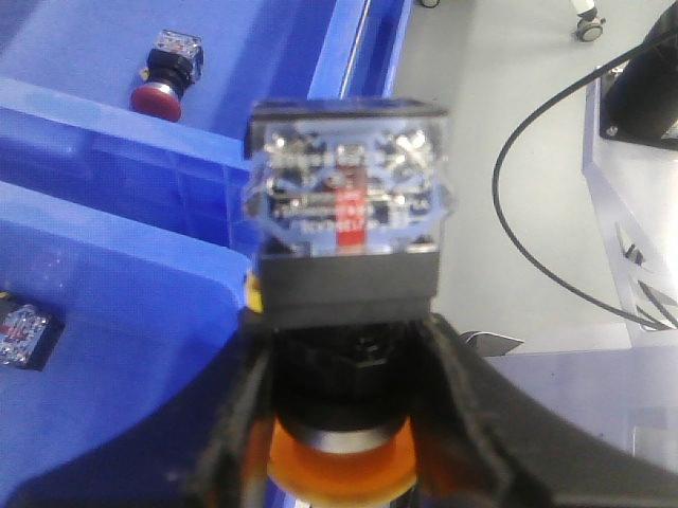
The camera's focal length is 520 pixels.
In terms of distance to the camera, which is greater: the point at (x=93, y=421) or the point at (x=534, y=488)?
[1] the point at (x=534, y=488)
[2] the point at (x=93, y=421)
2
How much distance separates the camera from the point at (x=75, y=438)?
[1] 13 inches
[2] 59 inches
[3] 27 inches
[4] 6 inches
1
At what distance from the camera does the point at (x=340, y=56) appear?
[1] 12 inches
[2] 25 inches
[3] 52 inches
1
